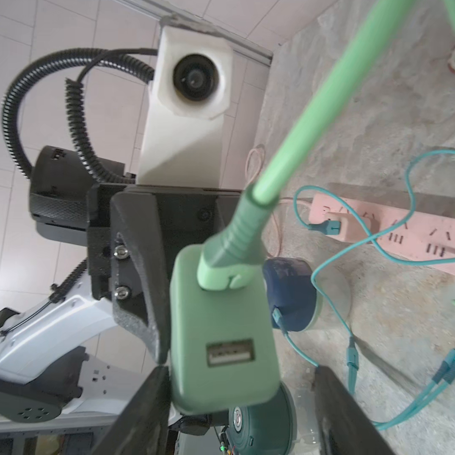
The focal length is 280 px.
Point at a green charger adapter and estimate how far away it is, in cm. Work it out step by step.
Position in the image: (224, 348)
Endpoints: (172, 330), (271, 326)
Span in pixels = √((271 − 172)² + (330 − 326)²) = 99 px
Physical span ≈ 3.0 cm
Depth = focal length × physical span / span in pixels = 280 × 3.0 / 99 = 8.5 cm
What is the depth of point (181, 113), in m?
0.163
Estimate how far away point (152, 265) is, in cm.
13.2
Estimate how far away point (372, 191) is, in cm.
37.7
